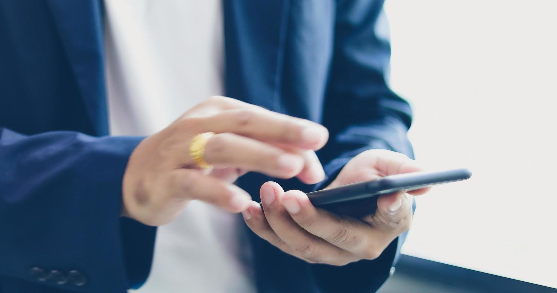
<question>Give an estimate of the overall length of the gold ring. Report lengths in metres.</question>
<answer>0.022</answer>
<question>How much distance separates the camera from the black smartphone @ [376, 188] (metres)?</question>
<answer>0.255</answer>
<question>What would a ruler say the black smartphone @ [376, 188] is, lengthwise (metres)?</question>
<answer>0.134</answer>
